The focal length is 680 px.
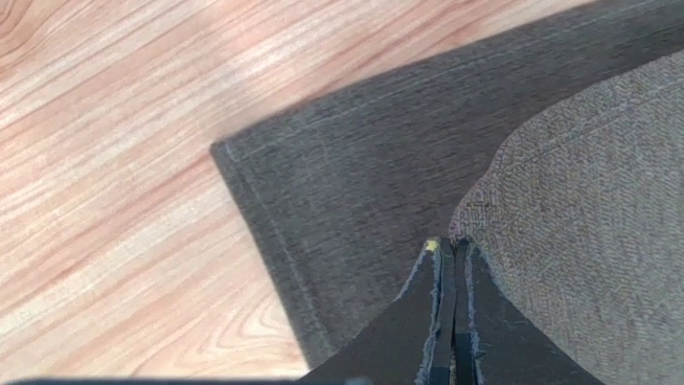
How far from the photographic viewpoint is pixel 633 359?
0.711 feet

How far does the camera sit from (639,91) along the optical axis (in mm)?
215

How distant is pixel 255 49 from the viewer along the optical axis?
24.0 centimetres

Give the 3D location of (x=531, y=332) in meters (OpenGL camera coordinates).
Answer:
(0.027, -0.020, -0.093)

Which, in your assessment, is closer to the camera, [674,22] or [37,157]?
[674,22]

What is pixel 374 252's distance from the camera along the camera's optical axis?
23.5 centimetres

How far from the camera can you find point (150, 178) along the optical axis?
249mm

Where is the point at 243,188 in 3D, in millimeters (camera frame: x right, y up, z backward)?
(-33, 1, -243)

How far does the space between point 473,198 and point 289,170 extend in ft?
0.210

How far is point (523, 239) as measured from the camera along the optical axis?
22.2 cm

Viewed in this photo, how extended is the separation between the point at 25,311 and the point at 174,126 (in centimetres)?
8.4

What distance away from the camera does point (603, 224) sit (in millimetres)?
217

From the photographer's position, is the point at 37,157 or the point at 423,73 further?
the point at 37,157

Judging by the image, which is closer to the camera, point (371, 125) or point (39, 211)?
point (371, 125)

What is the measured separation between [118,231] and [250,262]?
48 millimetres

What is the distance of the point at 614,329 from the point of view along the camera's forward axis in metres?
0.217

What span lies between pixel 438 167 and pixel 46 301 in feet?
0.478

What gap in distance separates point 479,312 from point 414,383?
0.028 meters

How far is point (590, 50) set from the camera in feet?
0.714

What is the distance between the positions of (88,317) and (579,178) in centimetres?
17.8

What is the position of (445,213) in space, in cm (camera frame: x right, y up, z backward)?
(3.5, -0.7, -23.0)
